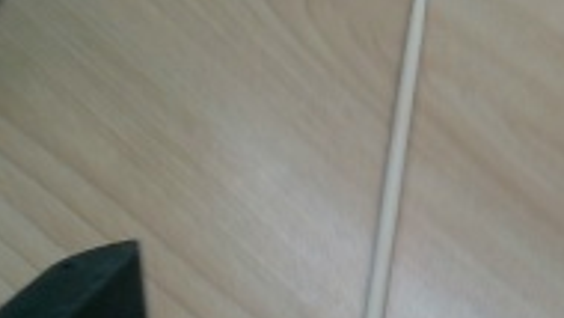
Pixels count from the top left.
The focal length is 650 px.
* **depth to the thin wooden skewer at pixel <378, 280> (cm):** 18.0
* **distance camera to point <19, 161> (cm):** 22.1
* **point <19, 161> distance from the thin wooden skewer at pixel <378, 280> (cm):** 12.3
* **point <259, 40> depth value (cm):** 23.4
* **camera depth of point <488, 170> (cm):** 19.4
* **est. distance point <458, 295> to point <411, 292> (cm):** 1.3
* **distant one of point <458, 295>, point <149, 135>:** point <149, 135>
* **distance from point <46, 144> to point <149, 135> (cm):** 3.4
